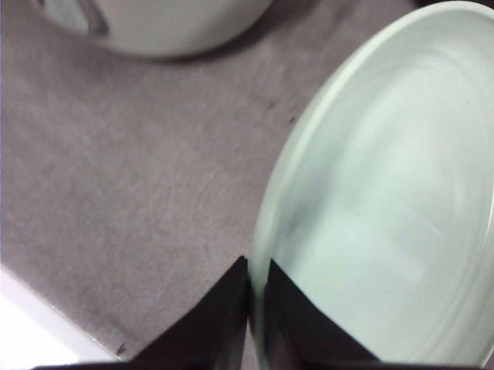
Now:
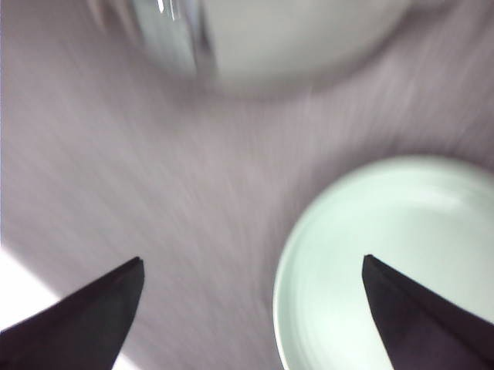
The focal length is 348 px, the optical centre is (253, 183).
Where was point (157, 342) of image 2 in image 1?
[57, 270]
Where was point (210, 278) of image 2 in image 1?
[110, 212]
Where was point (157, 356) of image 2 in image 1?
[56, 283]
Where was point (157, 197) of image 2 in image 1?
[63, 142]
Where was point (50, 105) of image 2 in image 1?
out of view
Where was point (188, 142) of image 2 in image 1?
[94, 94]
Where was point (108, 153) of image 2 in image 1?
[17, 102]
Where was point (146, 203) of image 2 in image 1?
[51, 147]
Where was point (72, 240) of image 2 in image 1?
out of view
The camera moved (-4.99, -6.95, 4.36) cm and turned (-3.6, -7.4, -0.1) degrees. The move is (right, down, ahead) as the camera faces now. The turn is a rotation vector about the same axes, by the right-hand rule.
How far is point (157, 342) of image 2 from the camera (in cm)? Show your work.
Same point in image 1: (57, 270)
Lens distortion: small
Corrected for the turn = (57, 270) rotated by (3.6, 7.4, 0.1) degrees = (114, 242)
Parallax in y = 242 - 342 = -100 px
Pixels from centre = 242 - 183 = 59 px
Depth = (focal length × move down - pixels from centre × move ahead) / parallax = (348 × (-6.95) - 59 × 4.36) / (-100) = (-2418.6 - 257.24) / (-100) = -2675.84 / (-100) = 26.8 cm
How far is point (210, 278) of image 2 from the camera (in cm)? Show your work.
Same point in image 1: (110, 212)
Lens distortion: small
Corrected for the turn = (110, 212) rotated by (3.6, 7.4, 0.1) degrees = (160, 189)
Parallax in y = 189 - 278 = -89 px
Pixels from centre = 189 - 183 = 6 px
Depth = (focal length × move down - pixels from centre × move ahead) / parallax = (348 × (-6.95) - 6 × 4.36) / (-89) = (-2418.6 - 26.16) / (-89) = -2444.76 / (-89) = 27.5 cm
